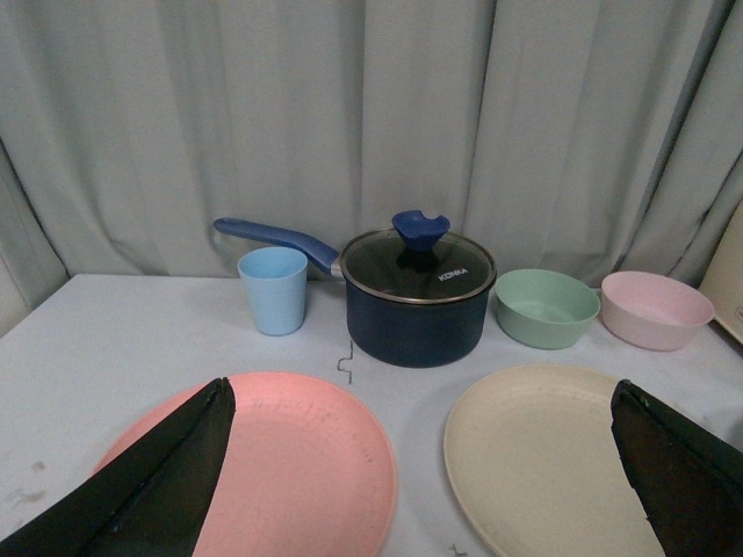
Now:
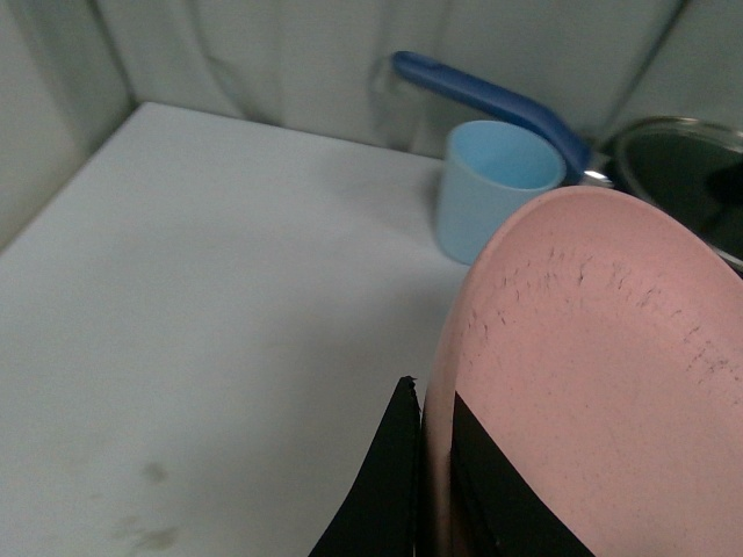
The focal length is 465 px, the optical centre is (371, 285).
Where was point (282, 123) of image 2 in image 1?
[168, 273]
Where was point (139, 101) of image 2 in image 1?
[72, 274]
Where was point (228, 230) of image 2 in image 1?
[117, 338]
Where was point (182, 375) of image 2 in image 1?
[69, 417]
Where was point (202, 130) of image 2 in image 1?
[113, 285]
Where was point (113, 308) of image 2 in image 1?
[32, 389]
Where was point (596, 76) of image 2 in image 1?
[334, 213]
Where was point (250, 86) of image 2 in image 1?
[141, 253]
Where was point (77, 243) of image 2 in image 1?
[15, 358]
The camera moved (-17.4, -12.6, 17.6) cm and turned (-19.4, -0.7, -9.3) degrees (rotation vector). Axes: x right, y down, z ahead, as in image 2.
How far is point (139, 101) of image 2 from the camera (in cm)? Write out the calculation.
Match in image 1: (72, 274)
Lens distortion: small
With the camera's turn undone = (72, 274) rotated by (19.4, 0.7, 9.3) degrees = (74, 56)
Disparity in x = 74 - 139 = -65 px
Pixels from centre = 74 - 371 = -297 px
Depth = (focal length × move right - pixels from centre × move ahead) / disparity = (465 × (-17.4) - (-297) × 17.6) / (-65) = (-8091 - (-5227.2)) / (-65) = -2863.8 / (-65) = 44.1 cm
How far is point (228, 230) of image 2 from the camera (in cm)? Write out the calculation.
Match in image 1: (117, 338)
Lens distortion: small
With the camera's turn undone = (117, 338) rotated by (19.4, 0.7, 9.3) degrees = (123, 136)
Disparity in x = 123 - 228 = -105 px
Pixels from centre = 123 - 371 = -248 px
Depth = (focal length × move right - pixels from centre × move ahead) / disparity = (465 × (-17.4) - (-248) × 17.6) / (-105) = (-8091 - (-4364.8)) / (-105) = -3726.2 / (-105) = 35.5 cm
